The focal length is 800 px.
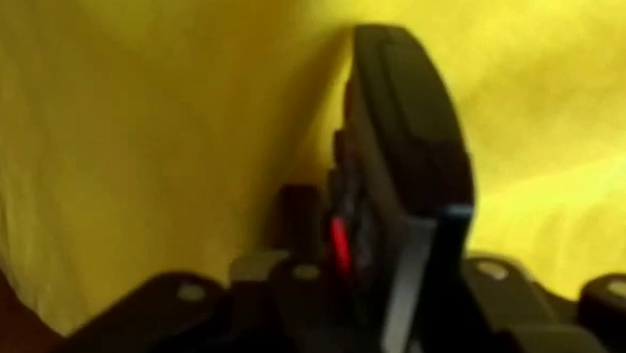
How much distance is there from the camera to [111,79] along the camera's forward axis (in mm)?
217

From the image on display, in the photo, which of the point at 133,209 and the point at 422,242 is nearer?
the point at 422,242

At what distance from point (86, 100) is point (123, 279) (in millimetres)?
87

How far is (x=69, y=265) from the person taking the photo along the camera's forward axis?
0.315 meters

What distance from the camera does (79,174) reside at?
26.1cm

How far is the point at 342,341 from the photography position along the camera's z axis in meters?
0.103

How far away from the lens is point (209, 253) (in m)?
0.254

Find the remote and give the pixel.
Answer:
[408, 129]

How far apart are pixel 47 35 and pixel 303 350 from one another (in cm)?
15.6

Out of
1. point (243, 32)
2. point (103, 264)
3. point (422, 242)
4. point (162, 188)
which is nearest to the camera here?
point (422, 242)

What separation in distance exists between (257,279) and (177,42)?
0.085 metres

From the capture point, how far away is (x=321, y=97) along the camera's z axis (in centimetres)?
18.3

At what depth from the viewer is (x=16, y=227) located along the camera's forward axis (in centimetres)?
32.8

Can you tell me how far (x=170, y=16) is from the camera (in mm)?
193

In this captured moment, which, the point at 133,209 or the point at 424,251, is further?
the point at 133,209

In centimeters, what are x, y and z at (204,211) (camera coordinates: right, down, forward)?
(-3.3, 1.0, 23.7)

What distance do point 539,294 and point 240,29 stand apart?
93mm

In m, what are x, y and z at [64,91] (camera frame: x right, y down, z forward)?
(-0.076, -0.026, 0.234)
